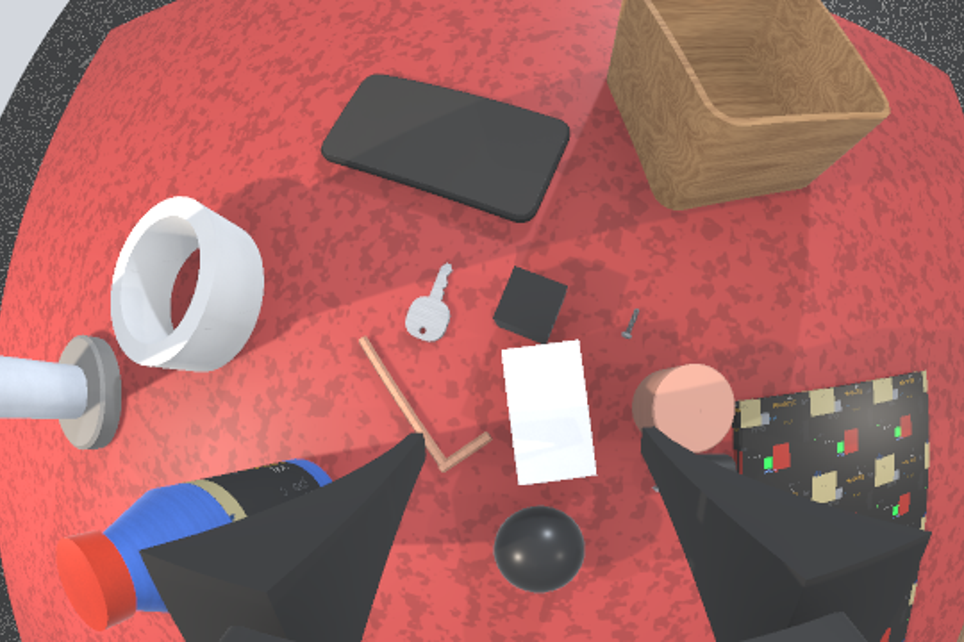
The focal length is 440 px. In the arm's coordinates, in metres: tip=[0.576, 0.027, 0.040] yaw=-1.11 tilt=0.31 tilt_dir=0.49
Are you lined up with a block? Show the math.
Block: at (548, 412)
Spot straight below the gripper: (533, 438)
Error right in the picture ≈ 0.007 m
Error up in the picture ≈ 0.010 m
Picture right, in the arm's axes = (cos(yaw), sin(yaw)) = (cos(-1.11), sin(-1.11)) = (0.445, -0.896)
Picture up, in the arm's axes = (-sin(yaw), cos(yaw)) = (0.896, 0.445)
Move = error right × picture right + error up × picture up = 0.007 × (0.445, -0.896) + 0.010 × (0.896, 0.445) = (0.012, -0.002) m
Goal = tip + move = (0.576, 0.027) + (0.012, -0.002) = (0.588, 0.025) m
Distance to move = √(0.012² + (-0.002)²) = 0.012 m
Lined up (within 0.02 m)? 0.012 < 0.02, so yes
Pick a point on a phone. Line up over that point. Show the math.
Phone: at (450, 145)
Spot straight below the gripper: (533, 438)
Error right in the picture ≈ -0.042 m
Error up in the picture ≈ 0.158 m
Picture right, in the arm's axes = (cos(yaw), sin(yaw)) = (cos(-1.11), sin(-1.11)) = (0.445, -0.896)
Picture up, in the arm's axes = (-sin(yaw), cos(yaw)) = (0.896, 0.445)
Move = error right × picture right + error up × picture up = -0.042 × (0.445, -0.896) + 0.158 × (0.896, 0.445) = (0.123, 0.108) m
Goal = tip + move = (0.576, 0.027) + (0.123, 0.108) = (0.699, 0.135) m
Distance to move = √(0.123² + 0.108²) = 0.164 m
Lined up before the move (within 0.02 m)? 0.164 ≥ 0.02, so no
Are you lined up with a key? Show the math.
Key: at (431, 311)
Spot straight below the gripper: (533, 438)
Error right in the picture ≈ -0.052 m
Error up in the picture ≈ 0.062 m
Picture right, in the arm's axes = (cos(yaw), sin(yaw)) = (cos(-1.11), sin(-1.11)) = (0.445, -0.896)
Picture up, in the arm's axes = (-sin(yaw), cos(yaw)) = (0.896, 0.445)
Move = error right × picture right + error up × picture up = -0.052 × (0.445, -0.896) + 0.062 × (0.896, 0.445) = (0.032, 0.074) m
Goal = tip + move = (0.576, 0.027) + (0.032, 0.074) = (0.608, 0.101) m
Distance to move = √(0.032² + 0.074²) = 0.081 m
Lined up (within 0.02 m)? 0.081 ≥ 0.02, so no
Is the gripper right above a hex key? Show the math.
Hex key: at (416, 421)
Spot straight below the gripper: (533, 438)
Error right in the picture ≈ -0.059 m
Error up in the picture ≈ 0.005 m
Picture right, in the arm's axes = (cos(yaw), sin(yaw)) = (cos(-1.11), sin(-1.11)) = (0.445, -0.896)
Picture up, in the arm's axes = (-sin(yaw), cos(yaw)) = (0.896, 0.445)
Move = error right × picture right + error up × picture up = -0.059 × (0.445, -0.896) + 0.005 × (0.896, 0.445) = (-0.022, 0.055) m
Goal = tip + move = (0.576, 0.027) + (-0.022, 0.055) = (0.554, 0.082) m
Distance to move = √((-0.022)² + 0.055²) = 0.059 m
Lined up (within 0.02 m)? 0.059 ≥ 0.02, so no
